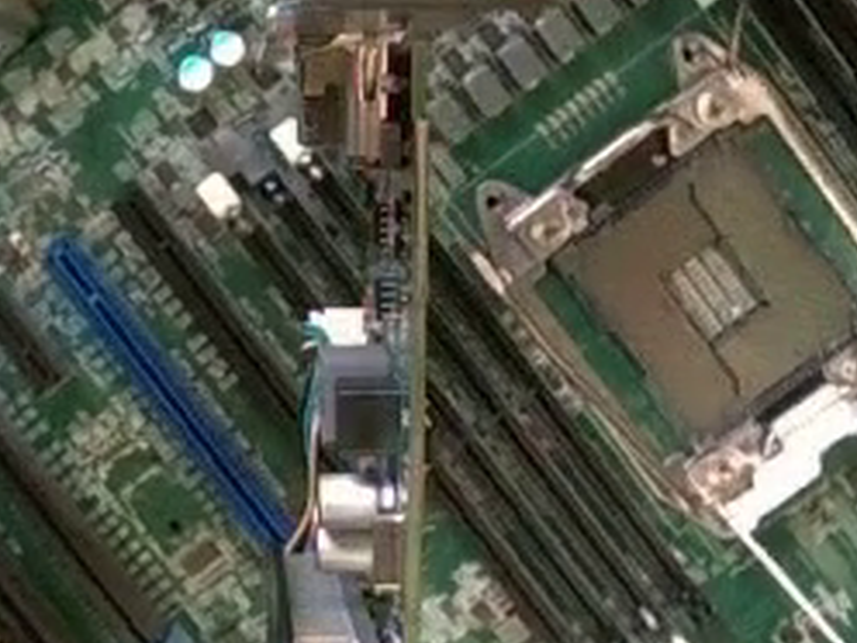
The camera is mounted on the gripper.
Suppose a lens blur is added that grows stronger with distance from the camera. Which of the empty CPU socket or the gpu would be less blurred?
the gpu

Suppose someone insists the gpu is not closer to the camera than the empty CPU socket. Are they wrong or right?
wrong

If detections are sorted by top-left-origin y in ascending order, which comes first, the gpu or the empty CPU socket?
the empty CPU socket

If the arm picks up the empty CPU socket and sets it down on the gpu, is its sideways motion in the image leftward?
yes

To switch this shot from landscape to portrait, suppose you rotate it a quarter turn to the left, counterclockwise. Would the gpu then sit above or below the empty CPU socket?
below

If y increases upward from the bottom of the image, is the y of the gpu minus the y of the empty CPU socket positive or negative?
negative

